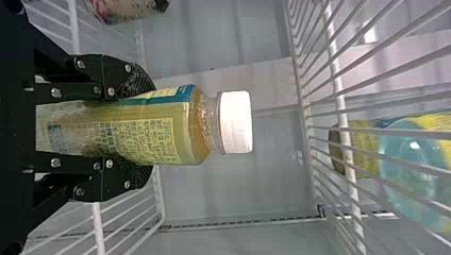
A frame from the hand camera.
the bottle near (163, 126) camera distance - 139 millimetres.
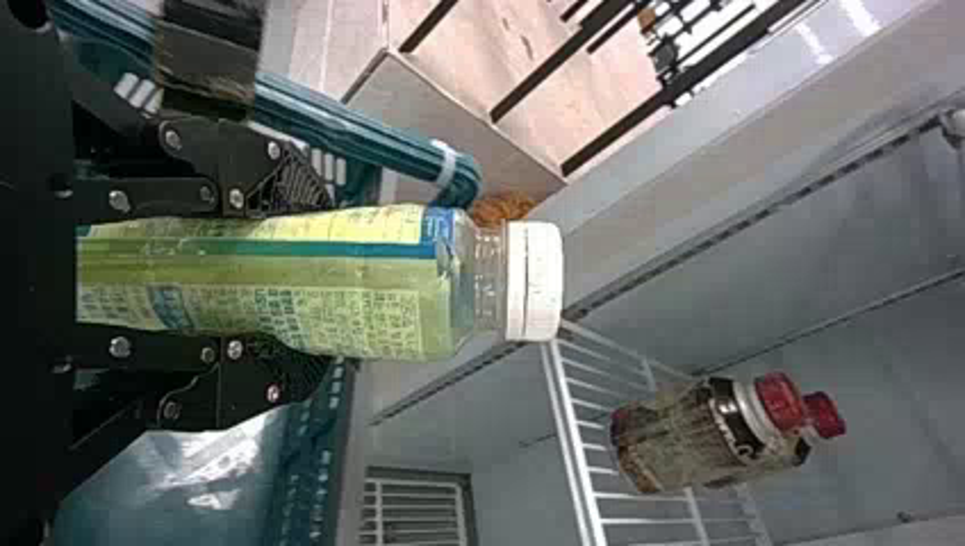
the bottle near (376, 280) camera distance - 147 millimetres.
